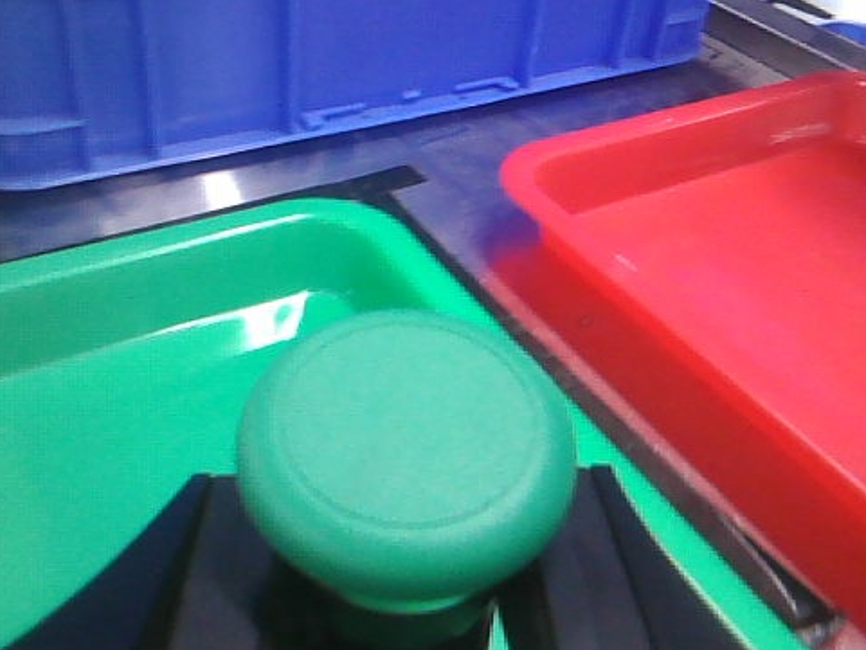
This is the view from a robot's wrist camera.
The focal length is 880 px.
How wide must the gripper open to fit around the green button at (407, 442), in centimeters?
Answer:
It measures about 3.3cm.
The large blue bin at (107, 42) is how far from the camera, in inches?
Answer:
Somewhere near 14.1in.
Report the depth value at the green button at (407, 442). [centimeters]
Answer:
Roughly 9.0cm from the viewpoint.
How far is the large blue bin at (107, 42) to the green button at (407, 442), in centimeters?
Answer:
Straight line: 31.7cm.
